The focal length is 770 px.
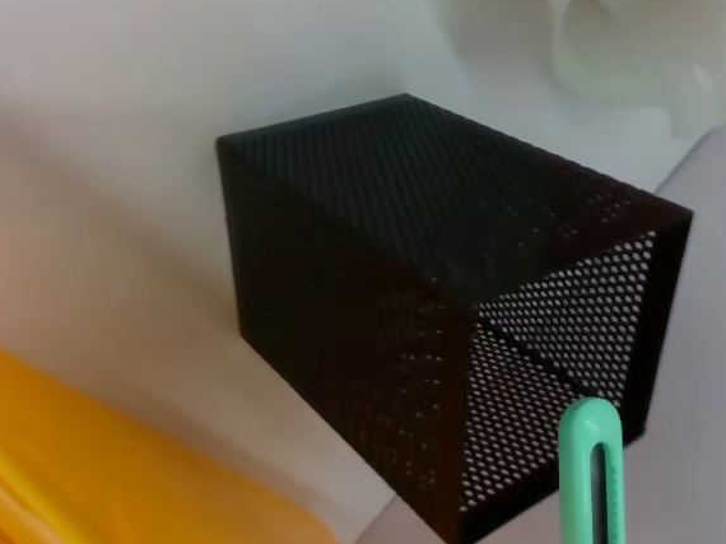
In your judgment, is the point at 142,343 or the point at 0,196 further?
the point at 142,343

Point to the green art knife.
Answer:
(591, 494)

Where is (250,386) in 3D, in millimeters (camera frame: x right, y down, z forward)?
(-40, 41, 274)

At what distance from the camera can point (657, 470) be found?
298 millimetres

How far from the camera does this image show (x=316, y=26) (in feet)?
0.748

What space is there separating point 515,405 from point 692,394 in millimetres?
121

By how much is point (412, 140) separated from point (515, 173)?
0.036m

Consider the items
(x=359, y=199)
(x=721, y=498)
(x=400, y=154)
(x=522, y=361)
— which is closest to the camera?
(x=359, y=199)

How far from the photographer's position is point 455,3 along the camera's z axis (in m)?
0.254

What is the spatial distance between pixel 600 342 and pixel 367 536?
181mm

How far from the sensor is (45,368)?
0.738ft

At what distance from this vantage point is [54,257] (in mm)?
212

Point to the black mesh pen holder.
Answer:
(452, 330)

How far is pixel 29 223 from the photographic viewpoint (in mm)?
205

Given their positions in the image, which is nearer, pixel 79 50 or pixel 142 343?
pixel 79 50

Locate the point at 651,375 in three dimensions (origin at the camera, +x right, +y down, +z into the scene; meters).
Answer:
(0.078, 0.028, 0.207)

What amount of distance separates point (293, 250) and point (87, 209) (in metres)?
0.057

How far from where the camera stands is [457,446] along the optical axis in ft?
0.550

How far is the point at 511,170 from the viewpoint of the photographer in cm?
20.3
